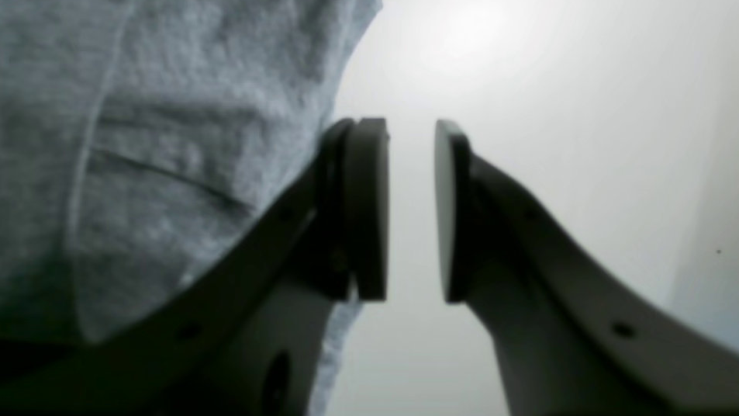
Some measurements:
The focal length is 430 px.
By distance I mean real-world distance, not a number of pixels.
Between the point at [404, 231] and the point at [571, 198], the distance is 13.7 cm.
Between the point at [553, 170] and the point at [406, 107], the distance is 12.0 cm.
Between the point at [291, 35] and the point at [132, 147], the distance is 7.0 cm.
